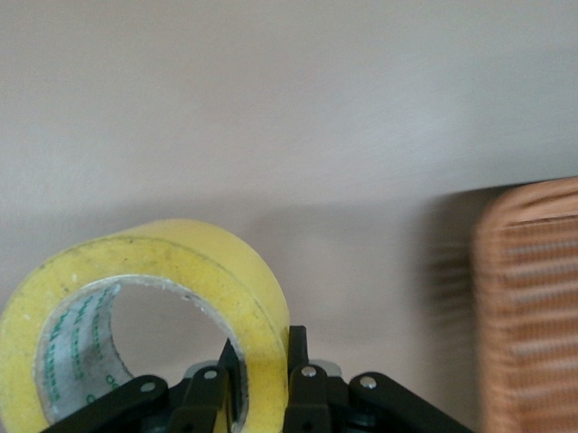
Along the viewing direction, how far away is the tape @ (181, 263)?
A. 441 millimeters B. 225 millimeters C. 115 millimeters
C
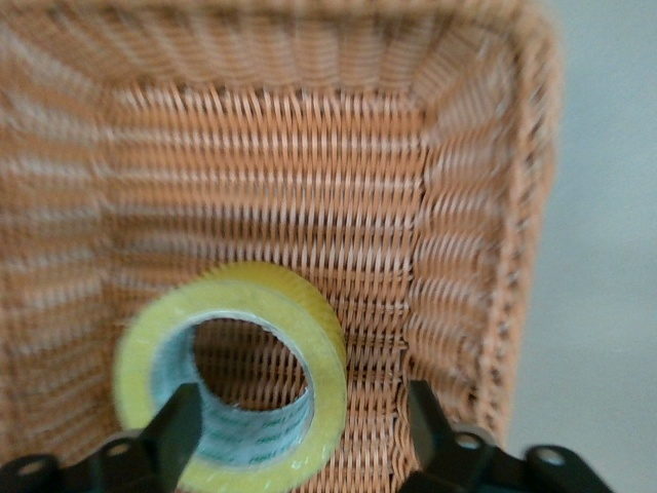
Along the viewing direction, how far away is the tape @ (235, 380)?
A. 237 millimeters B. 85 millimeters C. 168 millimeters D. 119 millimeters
A
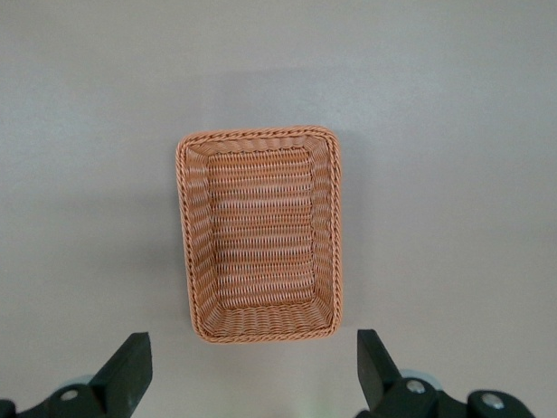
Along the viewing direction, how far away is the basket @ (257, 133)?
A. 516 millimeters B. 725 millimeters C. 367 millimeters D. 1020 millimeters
A
